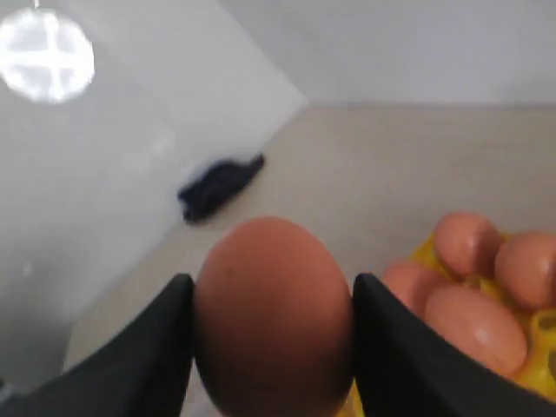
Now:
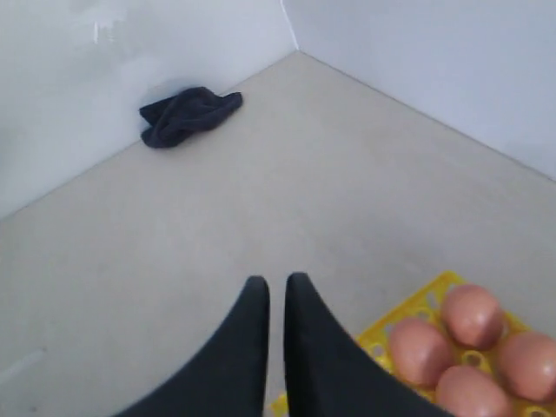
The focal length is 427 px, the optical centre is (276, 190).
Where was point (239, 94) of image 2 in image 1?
[260, 154]
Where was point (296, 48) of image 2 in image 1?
[305, 100]
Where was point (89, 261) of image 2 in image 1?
hidden
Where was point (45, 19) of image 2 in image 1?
[80, 138]
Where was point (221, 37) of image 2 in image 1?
[233, 111]
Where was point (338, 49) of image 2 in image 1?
[332, 82]
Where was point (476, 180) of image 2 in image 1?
[478, 138]
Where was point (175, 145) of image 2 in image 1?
[210, 214]
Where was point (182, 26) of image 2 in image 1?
[195, 111]
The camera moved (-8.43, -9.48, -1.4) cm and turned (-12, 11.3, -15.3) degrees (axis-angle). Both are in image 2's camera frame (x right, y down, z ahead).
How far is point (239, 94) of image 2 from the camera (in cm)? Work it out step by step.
Same point in image 1: (260, 154)
Lens distortion: small
With the camera's turn undone = (260, 154) rotated by (12, -11.3, 15.3) degrees = (196, 45)
Parallax in y = 45 - 94 = -49 px
Pixels from centre = 45 - 190 = -145 px
Depth = (focal length · move down - pixels from centre · move ahead) / parallax = (427 · (-9.48) - (-145) · (-1.4)) / (-49) = (-4047.96 - 203) / (-49) = -4250.96 / (-49) = 86.8 cm
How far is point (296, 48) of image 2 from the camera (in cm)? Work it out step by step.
Same point in image 1: (305, 100)
Lens distortion: small
With the camera's turn undone = (305, 100) rotated by (12, -11.3, 15.3) degrees = (257, 2)
Parallax in y = 2 - 48 = -46 px
Pixels from centre = 2 - 190 = -188 px
Depth = (focal length · move down - pixels from centre · move ahead) / parallax = (427 · (-9.48) - (-188) · (-1.4)) / (-46) = (-4047.96 - 263.2) / (-46) = -4311.16 / (-46) = 93.7 cm
